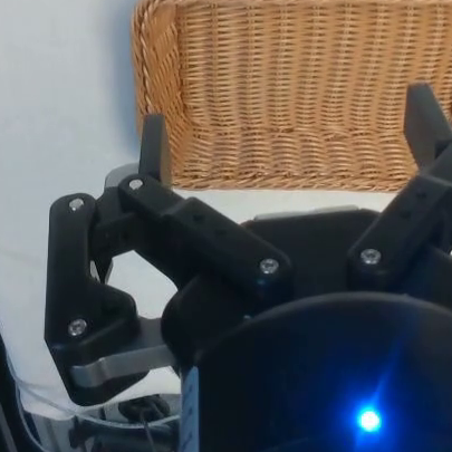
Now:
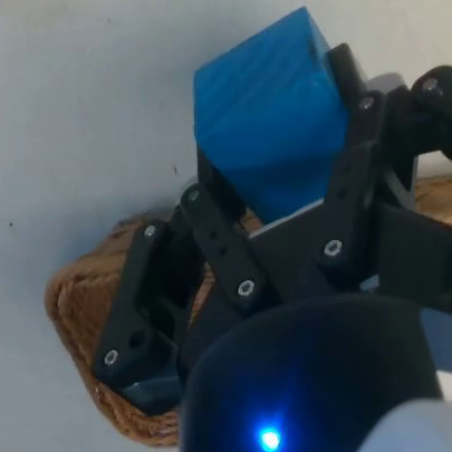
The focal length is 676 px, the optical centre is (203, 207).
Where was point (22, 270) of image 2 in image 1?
[92, 19]
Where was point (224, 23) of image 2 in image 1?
out of view
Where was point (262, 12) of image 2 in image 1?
out of view
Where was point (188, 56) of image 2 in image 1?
out of view
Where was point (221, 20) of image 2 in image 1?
out of view
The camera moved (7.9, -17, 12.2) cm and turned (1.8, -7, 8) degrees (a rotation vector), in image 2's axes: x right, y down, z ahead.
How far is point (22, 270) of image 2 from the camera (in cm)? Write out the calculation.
Match in image 1: (92, 19)
Lens distortion: small
Without the rotation = (92, 19) rotated by (-1.8, 7, -8) degrees = (153, 55)
Parallax in y = 55 - 270 = -215 px
Pixels from centre = 55 - 207 = -152 px
Depth = (focal length × move down - pixels from centre × move ahead) / parallax = (676 × (-17) - (-152) × 12.2) / (-215) = (-11492 - (-1854.4)) / (-215) = -9637.6 / (-215) = 44.8 cm
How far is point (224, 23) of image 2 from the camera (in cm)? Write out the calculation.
Match in image 1: out of view, so can't triangulate
Estimated depth ≈ 33.6 cm
